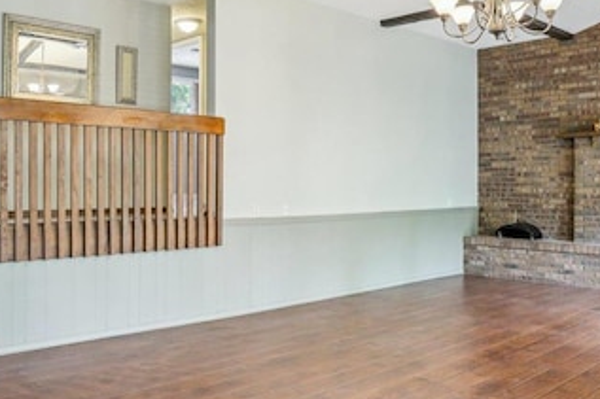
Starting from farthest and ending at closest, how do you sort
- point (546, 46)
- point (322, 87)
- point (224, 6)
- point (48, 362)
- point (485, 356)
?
point (546, 46)
point (322, 87)
point (224, 6)
point (485, 356)
point (48, 362)

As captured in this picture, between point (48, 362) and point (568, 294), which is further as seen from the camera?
point (568, 294)

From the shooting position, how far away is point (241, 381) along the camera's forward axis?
379cm

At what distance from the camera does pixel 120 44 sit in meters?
5.82

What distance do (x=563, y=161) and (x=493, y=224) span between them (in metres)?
1.22

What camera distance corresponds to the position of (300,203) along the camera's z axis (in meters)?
6.39

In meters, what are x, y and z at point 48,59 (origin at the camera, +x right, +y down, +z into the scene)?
(-2.32, -1.30, 5.29)

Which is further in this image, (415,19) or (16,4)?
(415,19)

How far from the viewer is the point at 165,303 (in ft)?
16.8

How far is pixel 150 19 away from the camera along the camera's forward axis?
6.07 meters

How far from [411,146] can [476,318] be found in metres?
2.66

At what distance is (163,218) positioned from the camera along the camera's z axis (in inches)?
194

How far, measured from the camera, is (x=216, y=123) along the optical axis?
5277 millimetres

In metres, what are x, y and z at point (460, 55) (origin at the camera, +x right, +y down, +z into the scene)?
(2.08, -1.94, 8.71)

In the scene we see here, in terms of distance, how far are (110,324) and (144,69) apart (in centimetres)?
269

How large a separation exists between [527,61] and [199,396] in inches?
271

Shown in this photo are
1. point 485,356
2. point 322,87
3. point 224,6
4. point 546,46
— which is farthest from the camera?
point 546,46

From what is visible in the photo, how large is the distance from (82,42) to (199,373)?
3406mm

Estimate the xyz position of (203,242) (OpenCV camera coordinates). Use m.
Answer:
(-0.86, 0.38, 5.29)

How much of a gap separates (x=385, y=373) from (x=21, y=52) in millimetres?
3987

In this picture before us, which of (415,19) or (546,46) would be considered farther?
(546,46)

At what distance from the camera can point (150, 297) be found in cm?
500

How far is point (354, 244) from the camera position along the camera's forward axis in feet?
23.2
